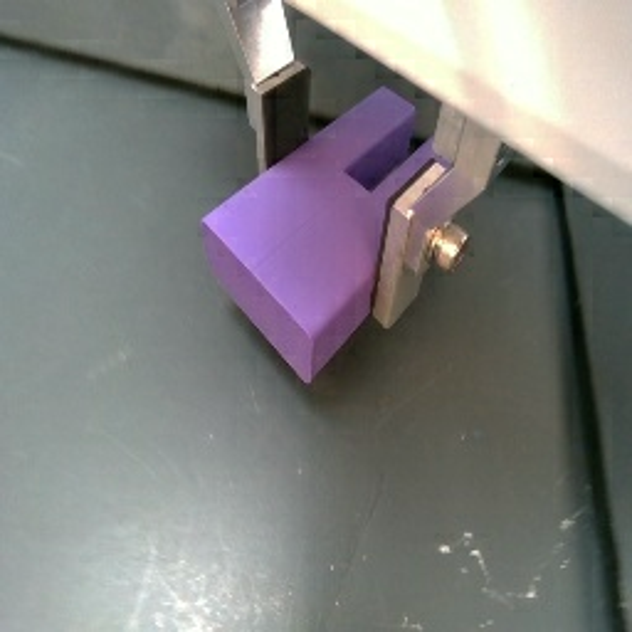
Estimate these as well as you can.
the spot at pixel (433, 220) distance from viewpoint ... 11 cm.
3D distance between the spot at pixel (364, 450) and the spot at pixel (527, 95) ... 10 cm.
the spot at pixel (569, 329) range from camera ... 16 cm.
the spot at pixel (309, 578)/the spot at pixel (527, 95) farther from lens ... The spot at pixel (309, 578).
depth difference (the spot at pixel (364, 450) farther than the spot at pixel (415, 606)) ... 2 cm.
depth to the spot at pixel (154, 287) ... 16 cm.
